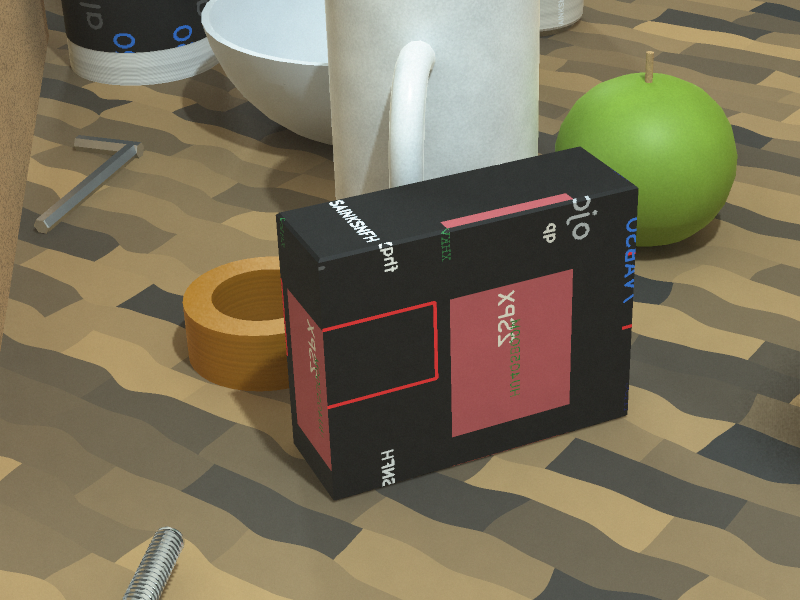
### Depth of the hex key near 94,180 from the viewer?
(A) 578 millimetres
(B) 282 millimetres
A

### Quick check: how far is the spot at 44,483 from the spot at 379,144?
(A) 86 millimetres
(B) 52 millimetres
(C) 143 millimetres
C

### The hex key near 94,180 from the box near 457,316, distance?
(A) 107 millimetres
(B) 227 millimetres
B

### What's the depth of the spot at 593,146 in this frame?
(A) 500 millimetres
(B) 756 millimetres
A

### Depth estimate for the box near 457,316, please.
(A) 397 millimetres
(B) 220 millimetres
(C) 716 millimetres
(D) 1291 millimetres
A

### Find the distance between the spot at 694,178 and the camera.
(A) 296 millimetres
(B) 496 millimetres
B

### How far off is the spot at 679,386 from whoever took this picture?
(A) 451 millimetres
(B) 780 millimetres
A

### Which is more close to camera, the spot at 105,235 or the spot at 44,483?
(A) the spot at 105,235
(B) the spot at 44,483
B

